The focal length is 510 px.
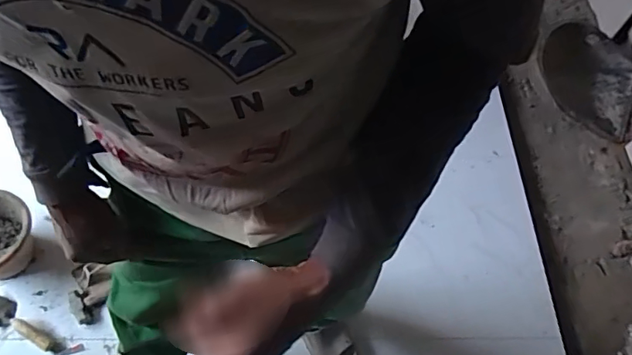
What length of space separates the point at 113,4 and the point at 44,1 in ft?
0.119

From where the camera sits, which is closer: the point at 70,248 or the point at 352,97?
the point at 352,97

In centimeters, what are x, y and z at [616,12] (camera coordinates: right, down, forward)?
(112.1, -61.2, 193.7)

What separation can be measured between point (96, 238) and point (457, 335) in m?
1.131

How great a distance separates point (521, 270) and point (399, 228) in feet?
4.027

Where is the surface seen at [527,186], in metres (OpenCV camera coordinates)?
(0.677, 0.030, 1.646)

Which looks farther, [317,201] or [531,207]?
[531,207]

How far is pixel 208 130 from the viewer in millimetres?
348

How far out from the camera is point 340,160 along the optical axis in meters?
0.455

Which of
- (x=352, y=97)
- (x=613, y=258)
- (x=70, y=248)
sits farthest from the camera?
(x=613, y=258)

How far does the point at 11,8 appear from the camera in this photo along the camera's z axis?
258 mm

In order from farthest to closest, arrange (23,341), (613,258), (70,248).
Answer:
(613,258), (23,341), (70,248)

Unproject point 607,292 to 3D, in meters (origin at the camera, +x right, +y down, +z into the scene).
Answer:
(0.863, 0.341, 1.510)

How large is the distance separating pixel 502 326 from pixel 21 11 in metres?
1.455

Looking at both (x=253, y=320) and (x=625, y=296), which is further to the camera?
(x=625, y=296)

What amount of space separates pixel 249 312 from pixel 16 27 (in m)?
0.294

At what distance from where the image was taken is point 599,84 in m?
1.932

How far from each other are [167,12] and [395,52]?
217 millimetres

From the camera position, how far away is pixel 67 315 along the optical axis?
4.645 ft

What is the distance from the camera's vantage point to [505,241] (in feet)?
5.179

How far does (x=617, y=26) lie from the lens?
6.390 ft

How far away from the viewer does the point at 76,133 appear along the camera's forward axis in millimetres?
589

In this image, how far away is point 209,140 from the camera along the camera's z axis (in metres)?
0.360
